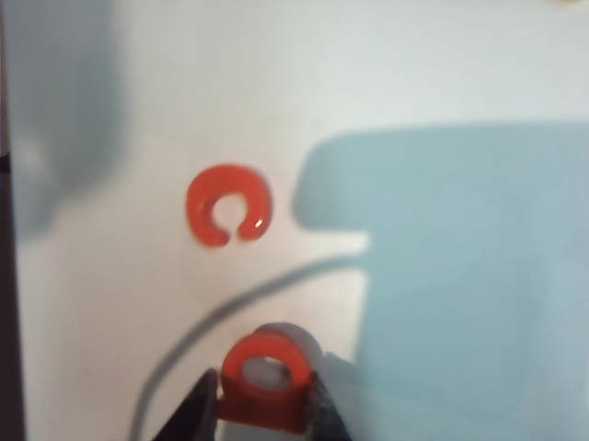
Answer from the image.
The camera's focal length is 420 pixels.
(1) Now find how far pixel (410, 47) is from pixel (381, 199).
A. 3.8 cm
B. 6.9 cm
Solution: A
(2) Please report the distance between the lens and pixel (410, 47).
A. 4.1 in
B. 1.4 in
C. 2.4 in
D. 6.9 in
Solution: A
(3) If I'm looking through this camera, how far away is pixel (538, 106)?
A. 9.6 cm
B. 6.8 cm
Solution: A
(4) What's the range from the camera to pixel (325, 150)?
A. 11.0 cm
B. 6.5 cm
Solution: A
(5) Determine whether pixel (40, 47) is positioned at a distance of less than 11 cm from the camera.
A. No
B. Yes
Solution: A
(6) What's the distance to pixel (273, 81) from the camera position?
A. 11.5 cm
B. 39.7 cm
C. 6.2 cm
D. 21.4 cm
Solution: A
